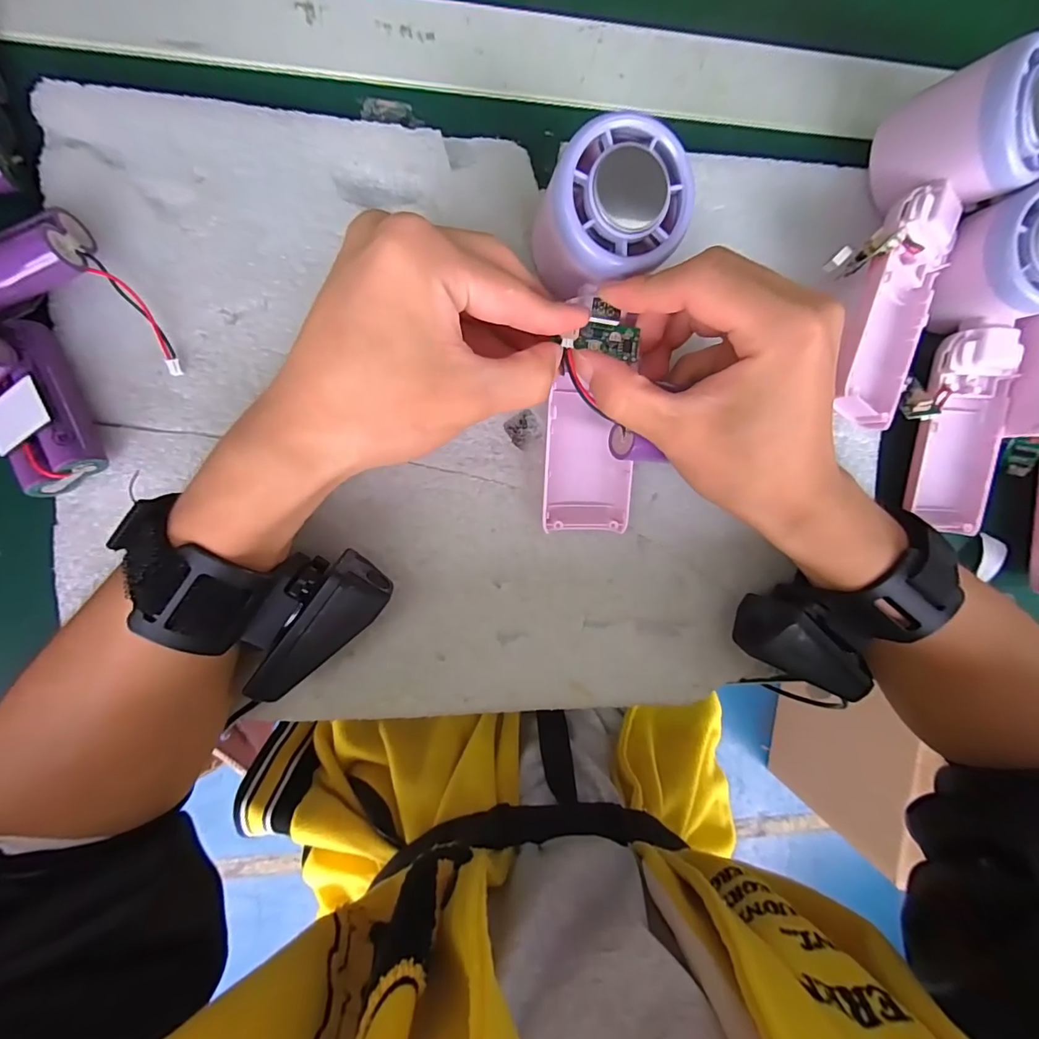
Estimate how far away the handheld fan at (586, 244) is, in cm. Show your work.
Opposite edges: (626, 111), (573, 530)
Actual size ≈ 19.3 cm
Size in pixels = √((626 − 573)² + (530 − 111)²) = 422 px
Focal length ≈ 480 px
Distance = focal length × actual size / size in pixels = 480 × 19.3 / 422 = 22.0 cm
